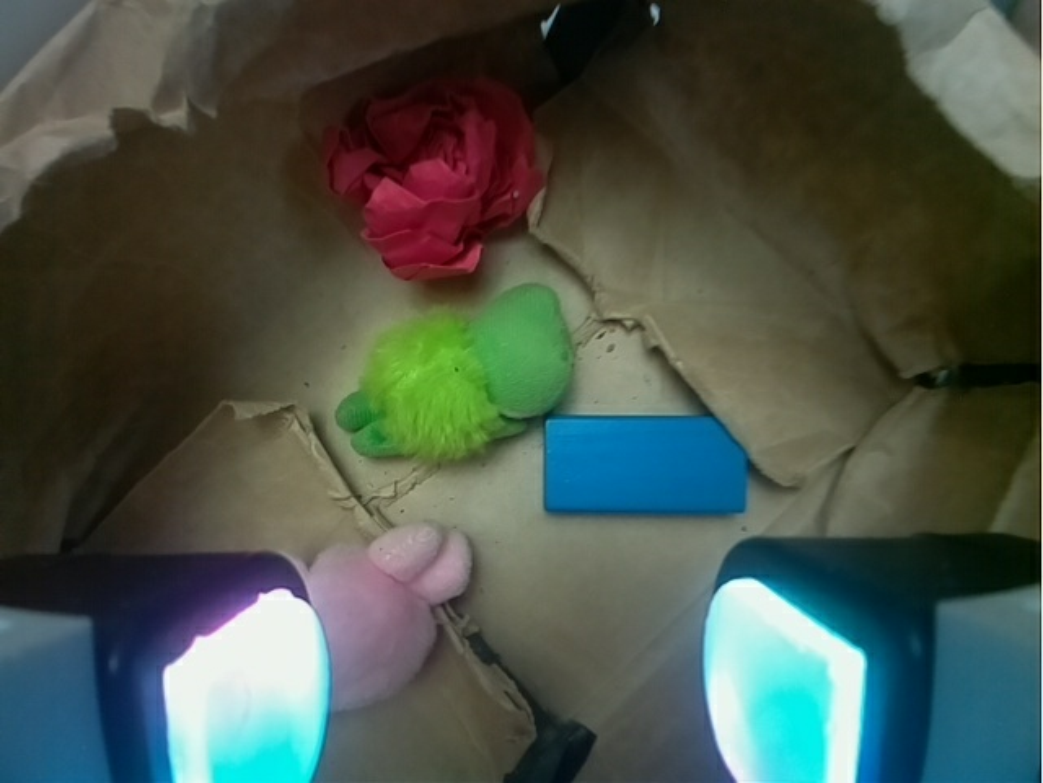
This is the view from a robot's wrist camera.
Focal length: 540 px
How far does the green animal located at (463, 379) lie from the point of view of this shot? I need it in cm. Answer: It's 13.8cm away.
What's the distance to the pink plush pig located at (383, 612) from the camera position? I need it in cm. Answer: Roughly 13.0cm.
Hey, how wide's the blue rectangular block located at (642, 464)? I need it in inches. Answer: Around 1.1in across.
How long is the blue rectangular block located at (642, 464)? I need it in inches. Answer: Around 2.2in, longest side.
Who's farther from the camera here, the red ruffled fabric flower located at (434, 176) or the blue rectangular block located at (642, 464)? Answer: The blue rectangular block sits farther back.
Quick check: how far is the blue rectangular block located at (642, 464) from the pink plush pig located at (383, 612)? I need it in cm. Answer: I'd say 7.9cm.
